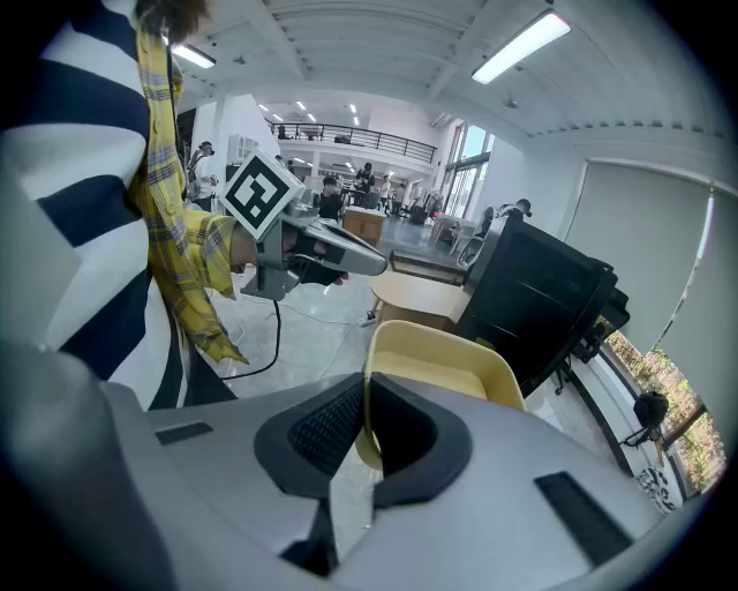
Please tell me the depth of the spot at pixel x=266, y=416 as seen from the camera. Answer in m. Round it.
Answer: 0.05 meters.
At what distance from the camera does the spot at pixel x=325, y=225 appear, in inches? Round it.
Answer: Approximately 9 inches.
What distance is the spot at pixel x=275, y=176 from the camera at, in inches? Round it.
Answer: Close to 5 inches.
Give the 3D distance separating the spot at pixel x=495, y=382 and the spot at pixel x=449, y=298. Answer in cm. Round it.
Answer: I get 120 centimeters.
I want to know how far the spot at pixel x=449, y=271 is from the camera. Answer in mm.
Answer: 2863 millimeters or so.
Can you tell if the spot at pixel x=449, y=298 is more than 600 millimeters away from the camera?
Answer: Yes
